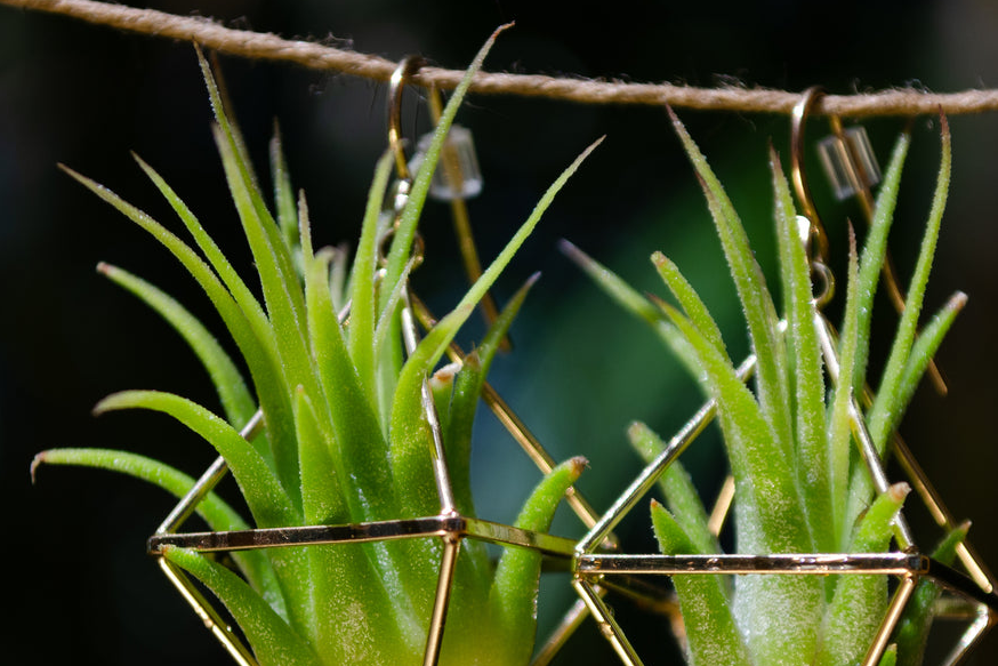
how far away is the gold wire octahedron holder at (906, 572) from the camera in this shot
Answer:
92 mm, roughly.
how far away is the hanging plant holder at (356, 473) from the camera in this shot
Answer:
106 mm, roughly.
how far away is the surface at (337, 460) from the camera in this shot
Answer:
106 mm, roughly.
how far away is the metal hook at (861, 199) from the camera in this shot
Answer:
115 mm, roughly.
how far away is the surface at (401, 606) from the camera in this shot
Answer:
104 mm, roughly.
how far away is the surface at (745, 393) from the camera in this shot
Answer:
102 mm, roughly.
